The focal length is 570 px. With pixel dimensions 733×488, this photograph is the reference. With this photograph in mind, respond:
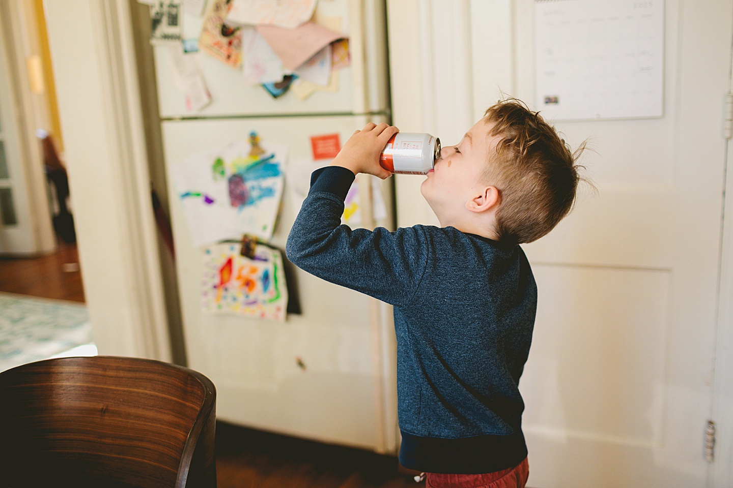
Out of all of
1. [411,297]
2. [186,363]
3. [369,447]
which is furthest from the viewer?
[186,363]

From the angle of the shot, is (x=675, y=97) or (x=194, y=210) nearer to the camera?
(x=675, y=97)

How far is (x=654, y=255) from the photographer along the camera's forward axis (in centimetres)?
152

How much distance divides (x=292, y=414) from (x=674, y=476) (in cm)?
119

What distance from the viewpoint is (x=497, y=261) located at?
0.89m

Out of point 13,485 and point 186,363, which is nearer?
point 13,485

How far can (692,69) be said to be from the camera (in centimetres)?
139

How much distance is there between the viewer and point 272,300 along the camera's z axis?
6.25 feet

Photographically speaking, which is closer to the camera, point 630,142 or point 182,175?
point 630,142

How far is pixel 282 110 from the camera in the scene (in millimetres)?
1774

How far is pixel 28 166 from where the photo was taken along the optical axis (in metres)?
4.81

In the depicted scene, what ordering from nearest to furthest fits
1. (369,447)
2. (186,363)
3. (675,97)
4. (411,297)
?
(411,297) < (675,97) < (369,447) < (186,363)

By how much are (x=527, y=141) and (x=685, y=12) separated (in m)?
0.82

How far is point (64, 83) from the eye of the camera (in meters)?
1.92

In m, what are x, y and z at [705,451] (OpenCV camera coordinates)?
(0.93, 0.57, 1.57)

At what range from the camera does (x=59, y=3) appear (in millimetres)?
1872

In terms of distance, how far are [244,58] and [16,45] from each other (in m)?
3.92

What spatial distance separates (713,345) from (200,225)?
5.19 ft

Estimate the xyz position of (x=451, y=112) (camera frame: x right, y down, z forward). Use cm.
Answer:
(24, -37, 162)

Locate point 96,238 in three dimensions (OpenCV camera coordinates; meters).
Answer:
(-0.96, -0.02, 2.02)

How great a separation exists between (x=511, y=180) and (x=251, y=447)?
157 centimetres

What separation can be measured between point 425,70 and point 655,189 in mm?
696

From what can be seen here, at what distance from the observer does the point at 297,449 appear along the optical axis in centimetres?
203
